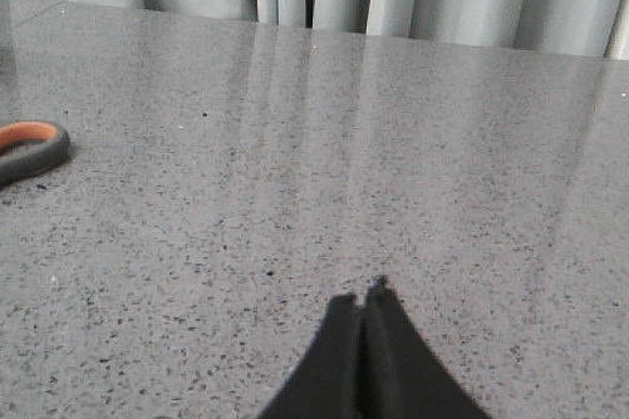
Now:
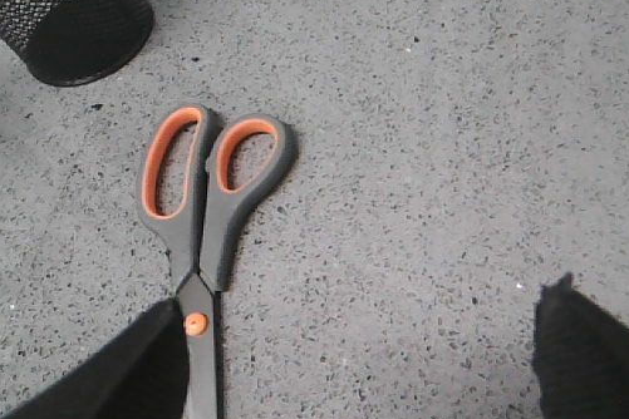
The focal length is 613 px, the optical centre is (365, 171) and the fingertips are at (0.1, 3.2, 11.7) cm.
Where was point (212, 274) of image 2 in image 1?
out of view
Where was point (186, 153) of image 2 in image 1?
out of view
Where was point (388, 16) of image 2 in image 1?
[182, 102]
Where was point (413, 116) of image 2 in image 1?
[192, 148]
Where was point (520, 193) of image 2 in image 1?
[278, 194]
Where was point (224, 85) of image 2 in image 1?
[9, 116]
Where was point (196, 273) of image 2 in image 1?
out of view
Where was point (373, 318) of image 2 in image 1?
[118, 253]
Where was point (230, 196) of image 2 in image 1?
out of view
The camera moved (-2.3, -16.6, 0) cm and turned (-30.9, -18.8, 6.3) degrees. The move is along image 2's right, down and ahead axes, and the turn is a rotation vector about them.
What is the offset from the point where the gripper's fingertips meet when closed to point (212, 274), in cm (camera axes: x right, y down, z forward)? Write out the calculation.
Match in image 1: out of view, so can't triangulate
Depth ≈ 27.7 cm
Right of the camera = (x − centre x) × depth ÷ focal length = (212 − 365) × 27.7 ÷ 613 = -6.9 cm
Down from the camera = (y − centre y) × depth ÷ focal length = (274 − 171) × 27.7 ÷ 613 = 4.7 cm
From the fingertips = (right, down, depth) − fingertips = (-6.9, 4.7, 27.7) − (0.1, 3.2, 11.7) = (-7.0, 1.5, 16.0) cm
Between the fingers? no
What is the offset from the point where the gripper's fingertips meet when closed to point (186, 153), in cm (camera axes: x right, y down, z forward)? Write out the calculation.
Match in image 1: out of view, so can't triangulate
Depth ≈ 32.7 cm
Right of the camera = (x − centre x) × depth ÷ focal length = (186 − 365) × 32.7 ÷ 613 = -9.5 cm
Down from the camera = (y − centre y) × depth ÷ focal length = (153 − 171) × 32.7 ÷ 613 = -1.0 cm
From the fingertips = (right, down, depth) − fingertips = (-9.5, -1.0, 32.7) − (0.1, 3.2, 11.7) = (-9.6, -4.2, 21.0) cm
Between the fingers? no
